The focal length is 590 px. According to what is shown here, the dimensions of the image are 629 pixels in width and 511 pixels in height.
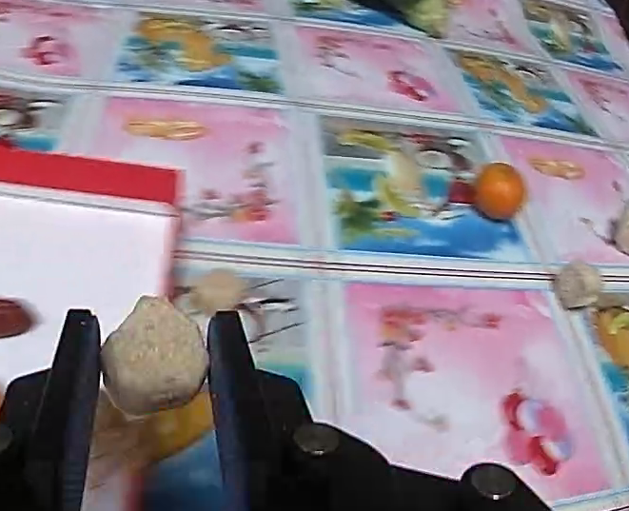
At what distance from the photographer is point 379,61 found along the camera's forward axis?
482 millimetres

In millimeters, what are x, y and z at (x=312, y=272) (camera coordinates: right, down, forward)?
(-1, 9, 301)

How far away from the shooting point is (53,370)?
94 mm

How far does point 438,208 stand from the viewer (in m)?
0.358

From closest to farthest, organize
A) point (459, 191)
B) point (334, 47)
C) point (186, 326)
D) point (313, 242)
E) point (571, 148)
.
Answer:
1. point (186, 326)
2. point (313, 242)
3. point (459, 191)
4. point (571, 148)
5. point (334, 47)

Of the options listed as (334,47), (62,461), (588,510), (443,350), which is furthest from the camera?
(334,47)

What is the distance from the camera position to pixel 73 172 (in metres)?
0.266

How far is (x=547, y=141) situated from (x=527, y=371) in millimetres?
234

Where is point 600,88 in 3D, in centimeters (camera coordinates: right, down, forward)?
(31.5, -15.8, 55.7)

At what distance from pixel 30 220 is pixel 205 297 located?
0.312 feet

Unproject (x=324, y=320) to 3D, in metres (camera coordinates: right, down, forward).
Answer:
(0.005, 0.031, 0.281)

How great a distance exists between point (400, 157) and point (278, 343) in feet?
0.576

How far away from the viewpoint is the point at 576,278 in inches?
12.30

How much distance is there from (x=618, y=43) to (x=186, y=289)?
0.665 m

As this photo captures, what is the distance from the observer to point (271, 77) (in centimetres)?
42.9

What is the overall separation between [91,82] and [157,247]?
0.180 m

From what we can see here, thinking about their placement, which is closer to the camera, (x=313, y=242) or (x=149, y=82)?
(x=313, y=242)

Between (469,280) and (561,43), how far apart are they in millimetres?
448

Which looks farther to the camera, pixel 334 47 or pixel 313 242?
pixel 334 47

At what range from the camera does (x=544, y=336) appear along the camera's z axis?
0.994 feet

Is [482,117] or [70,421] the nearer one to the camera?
[70,421]

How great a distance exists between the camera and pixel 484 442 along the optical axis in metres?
0.250

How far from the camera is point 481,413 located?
260 mm
